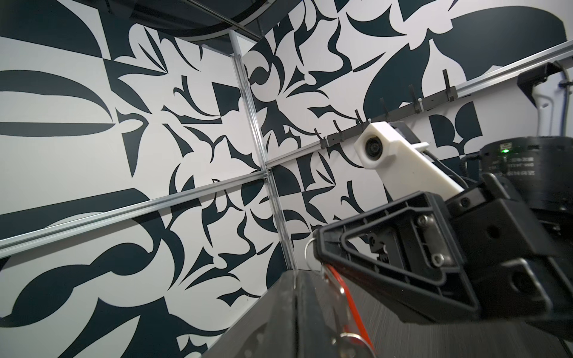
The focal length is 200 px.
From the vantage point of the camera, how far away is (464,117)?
53.1 cm

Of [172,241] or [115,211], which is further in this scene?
[172,241]

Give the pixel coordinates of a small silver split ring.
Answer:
(310, 250)

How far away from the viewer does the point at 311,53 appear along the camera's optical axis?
2.450ft

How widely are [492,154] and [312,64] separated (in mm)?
695

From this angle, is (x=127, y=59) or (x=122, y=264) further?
(x=127, y=59)

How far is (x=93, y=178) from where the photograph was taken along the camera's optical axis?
46.9 centimetres

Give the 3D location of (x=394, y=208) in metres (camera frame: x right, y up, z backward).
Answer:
(0.064, -0.021, -0.125)

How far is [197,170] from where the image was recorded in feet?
2.215

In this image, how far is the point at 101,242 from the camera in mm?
460

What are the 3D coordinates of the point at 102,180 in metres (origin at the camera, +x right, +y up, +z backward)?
(-0.456, -0.018, -0.480)

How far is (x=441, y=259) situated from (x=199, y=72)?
882mm

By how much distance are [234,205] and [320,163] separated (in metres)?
0.365

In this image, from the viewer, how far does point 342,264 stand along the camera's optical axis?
10.2 cm

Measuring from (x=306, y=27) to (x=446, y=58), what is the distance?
467 mm

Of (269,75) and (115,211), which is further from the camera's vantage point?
(269,75)

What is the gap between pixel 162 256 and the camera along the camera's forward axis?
544mm

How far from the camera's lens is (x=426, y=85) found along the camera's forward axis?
0.567 metres
